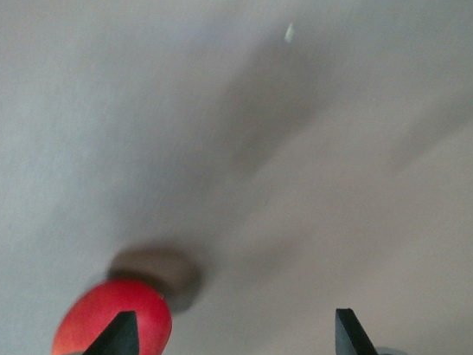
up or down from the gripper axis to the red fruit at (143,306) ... down
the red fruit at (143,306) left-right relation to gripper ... left
